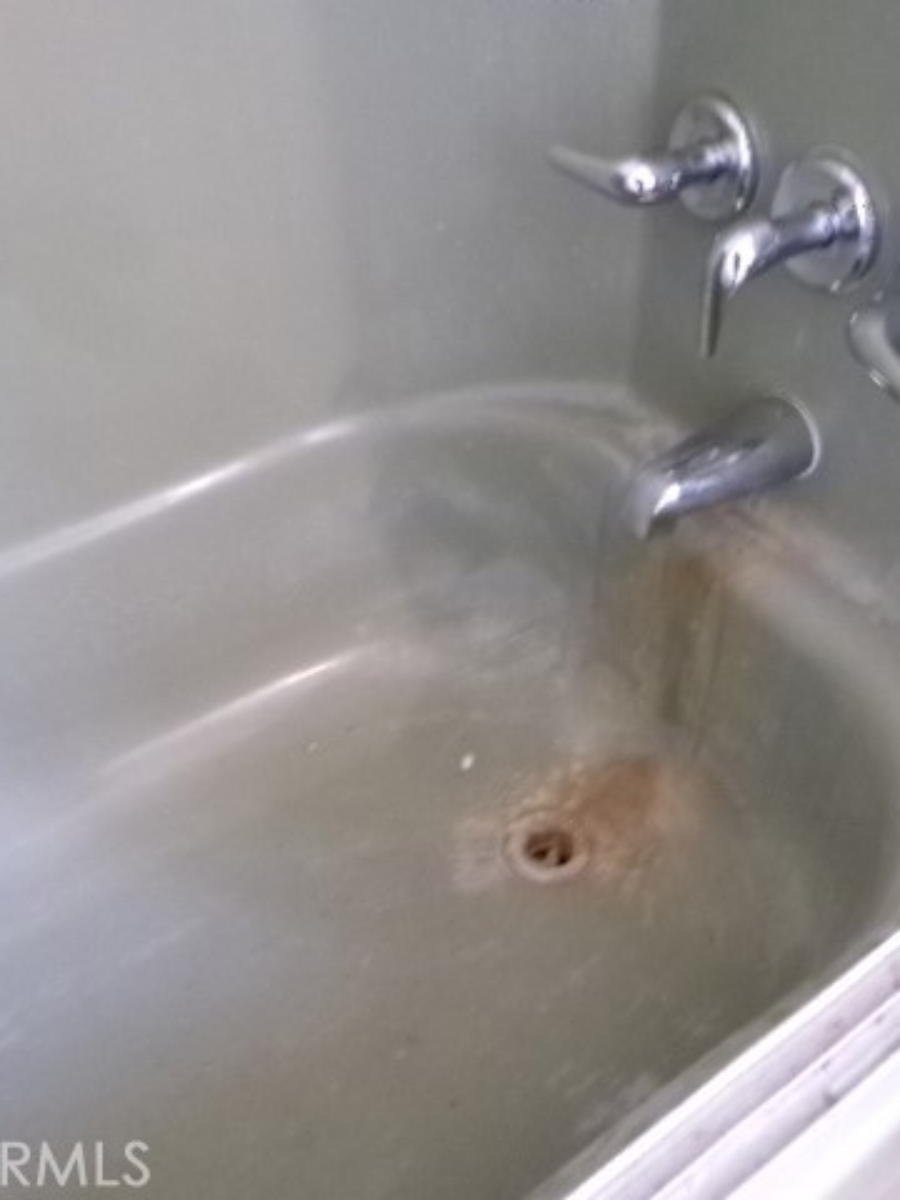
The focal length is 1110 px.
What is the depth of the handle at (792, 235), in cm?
66.2
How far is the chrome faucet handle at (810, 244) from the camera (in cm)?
66.2
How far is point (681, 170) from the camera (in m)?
0.678
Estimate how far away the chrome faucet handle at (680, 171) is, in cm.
72.0
